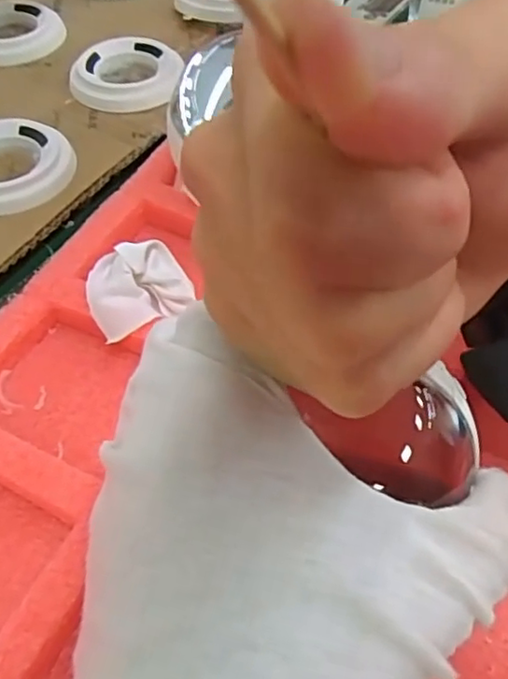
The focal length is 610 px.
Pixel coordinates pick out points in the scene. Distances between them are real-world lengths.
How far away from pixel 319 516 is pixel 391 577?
2.0 cm

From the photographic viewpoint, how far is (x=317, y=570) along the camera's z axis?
0.403ft

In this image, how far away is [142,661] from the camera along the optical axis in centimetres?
11.3

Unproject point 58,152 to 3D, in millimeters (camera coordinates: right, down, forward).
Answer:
(-106, -101, 329)

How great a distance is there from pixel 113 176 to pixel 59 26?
0.154m

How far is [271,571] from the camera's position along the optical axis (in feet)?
0.394

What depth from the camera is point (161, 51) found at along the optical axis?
0.386 m

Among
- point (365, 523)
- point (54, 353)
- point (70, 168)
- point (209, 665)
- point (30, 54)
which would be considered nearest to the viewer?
point (209, 665)

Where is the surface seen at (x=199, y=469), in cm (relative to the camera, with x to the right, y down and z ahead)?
(-1.1, 2.7, 12.7)

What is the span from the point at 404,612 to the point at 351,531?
0.019 m

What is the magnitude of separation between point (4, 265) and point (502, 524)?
0.243 m

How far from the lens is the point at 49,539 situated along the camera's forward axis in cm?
19.7

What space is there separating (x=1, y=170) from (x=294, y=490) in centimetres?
27.9

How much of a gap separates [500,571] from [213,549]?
0.070m

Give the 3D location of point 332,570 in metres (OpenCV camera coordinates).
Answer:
(0.016, 0.047, 0.124)

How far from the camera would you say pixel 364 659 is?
121 millimetres

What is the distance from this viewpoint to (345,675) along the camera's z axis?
0.388 ft

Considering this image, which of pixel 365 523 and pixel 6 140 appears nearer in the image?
pixel 365 523

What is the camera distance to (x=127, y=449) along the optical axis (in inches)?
5.48

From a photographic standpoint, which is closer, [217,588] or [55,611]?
[217,588]

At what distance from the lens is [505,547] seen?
0.475 ft

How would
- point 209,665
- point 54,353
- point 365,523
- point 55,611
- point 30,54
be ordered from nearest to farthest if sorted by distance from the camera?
point 209,665, point 365,523, point 55,611, point 54,353, point 30,54

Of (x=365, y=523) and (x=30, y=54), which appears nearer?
(x=365, y=523)
